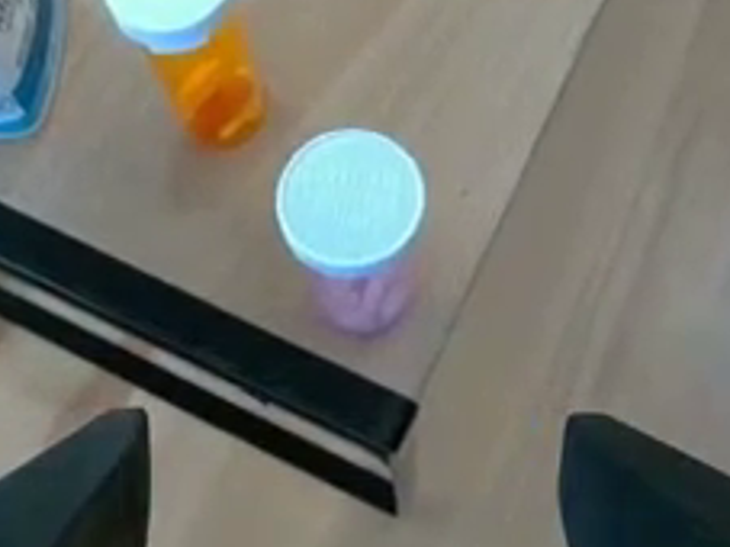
Query: What's the distance to the spot at (x=493, y=127) from the camera position?
Result: Depth: 25.5 cm.
Query: What's the distance to the spot at (x=168, y=65) from the camera position?
Result: Depth: 22.0 cm.
Query: What's the distance to the spot at (x=686, y=17) from the camera position?
Result: Depth: 42.6 cm.
Query: What's the distance to the spot at (x=641, y=111) from the camera position?
Result: Depth: 41.6 cm.
Query: What's the distance to the spot at (x=207, y=40) from the camera position?
Result: Depth: 20.5 cm.
Query: What's the distance to the spot at (x=62, y=194) from the camera position?
Result: Depth: 25.3 cm.
Query: Given 50 cm, is the spot at (x=721, y=439) nearer the camera than that? Yes or no?
Result: yes
